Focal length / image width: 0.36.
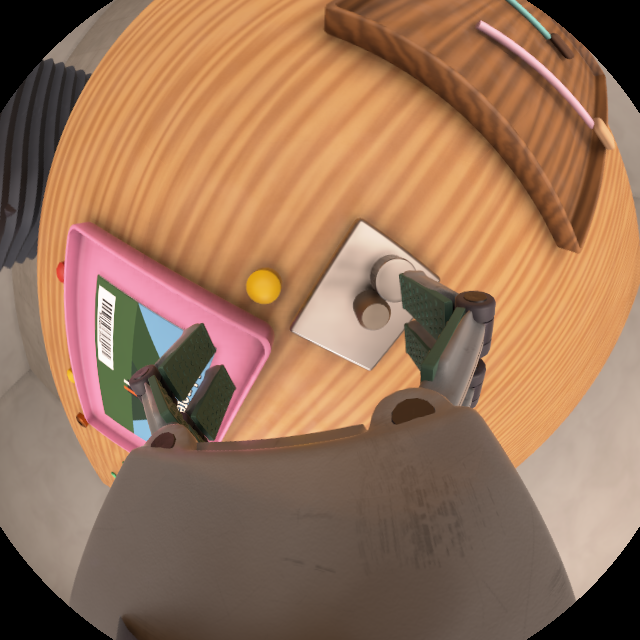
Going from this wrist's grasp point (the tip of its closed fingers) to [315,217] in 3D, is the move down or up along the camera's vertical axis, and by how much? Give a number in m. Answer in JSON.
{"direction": "up", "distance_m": 0.090}

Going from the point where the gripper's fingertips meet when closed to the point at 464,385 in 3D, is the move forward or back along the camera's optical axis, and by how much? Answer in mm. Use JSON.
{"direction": "back", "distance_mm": 83}

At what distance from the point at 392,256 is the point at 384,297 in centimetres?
3.1

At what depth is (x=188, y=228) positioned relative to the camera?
0.164m

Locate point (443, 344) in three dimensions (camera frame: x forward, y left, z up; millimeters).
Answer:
(53, -32, -6)

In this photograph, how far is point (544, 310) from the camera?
208 millimetres

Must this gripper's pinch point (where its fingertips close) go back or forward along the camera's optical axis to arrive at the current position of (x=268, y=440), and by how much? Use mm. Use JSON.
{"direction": "back", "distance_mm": 85}

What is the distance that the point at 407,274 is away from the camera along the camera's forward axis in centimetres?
10.7

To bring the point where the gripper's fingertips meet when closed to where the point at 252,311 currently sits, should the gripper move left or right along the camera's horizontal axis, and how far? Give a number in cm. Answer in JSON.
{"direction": "left", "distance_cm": 5.3}

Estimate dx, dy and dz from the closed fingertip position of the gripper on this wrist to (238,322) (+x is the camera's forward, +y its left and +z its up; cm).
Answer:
(4.2, 5.6, 0.9)

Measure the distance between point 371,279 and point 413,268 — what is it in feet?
0.108

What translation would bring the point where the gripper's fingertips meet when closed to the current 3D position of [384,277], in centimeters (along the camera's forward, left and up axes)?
(2.9, -5.3, 4.1)

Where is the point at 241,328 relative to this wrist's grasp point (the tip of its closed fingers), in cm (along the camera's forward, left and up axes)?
(4.3, 5.4, 0.4)

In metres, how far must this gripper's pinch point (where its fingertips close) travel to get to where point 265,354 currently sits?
0.067

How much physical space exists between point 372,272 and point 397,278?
19 mm

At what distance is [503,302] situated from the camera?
0.661ft

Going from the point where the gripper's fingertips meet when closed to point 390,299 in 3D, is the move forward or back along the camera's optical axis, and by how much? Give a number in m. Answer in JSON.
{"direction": "forward", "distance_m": 0.037}

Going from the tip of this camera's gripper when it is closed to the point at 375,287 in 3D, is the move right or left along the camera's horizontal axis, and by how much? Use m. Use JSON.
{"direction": "right", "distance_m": 0.047}

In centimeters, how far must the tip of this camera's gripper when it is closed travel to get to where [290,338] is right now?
8.4

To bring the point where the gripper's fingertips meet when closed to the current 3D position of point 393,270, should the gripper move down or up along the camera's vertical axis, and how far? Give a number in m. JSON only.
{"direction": "up", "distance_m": 0.046}
